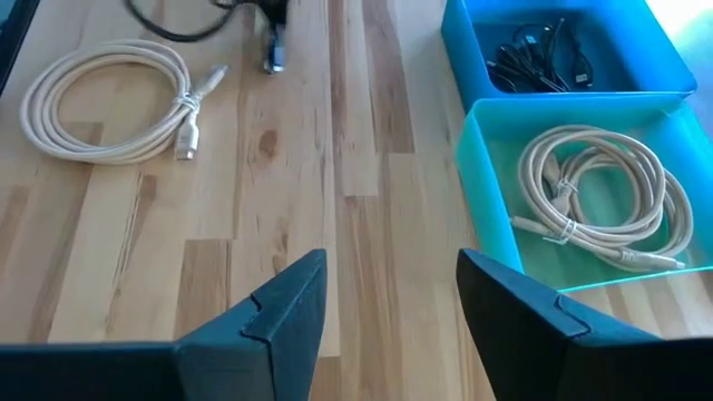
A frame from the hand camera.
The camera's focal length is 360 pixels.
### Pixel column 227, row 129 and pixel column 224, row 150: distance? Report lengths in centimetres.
2.5cm

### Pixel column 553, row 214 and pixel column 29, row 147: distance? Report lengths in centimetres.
48.9cm

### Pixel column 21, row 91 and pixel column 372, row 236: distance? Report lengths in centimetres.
37.0cm

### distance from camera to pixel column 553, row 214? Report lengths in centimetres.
33.6cm

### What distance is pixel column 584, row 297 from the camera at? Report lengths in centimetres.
35.0cm

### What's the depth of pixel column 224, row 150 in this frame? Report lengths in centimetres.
35.7cm

